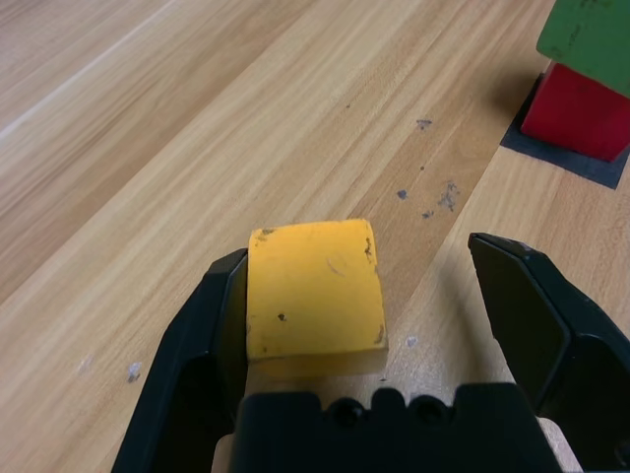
The actual distance between the red block located at (576, 113) and the yellow block located at (316, 314) is close to 13.8 centimeters.
The true width of the yellow block located at (316, 314) is 3.7 centimeters.
The camera is separated from the red block located at (576, 113) by 15.7 centimeters.
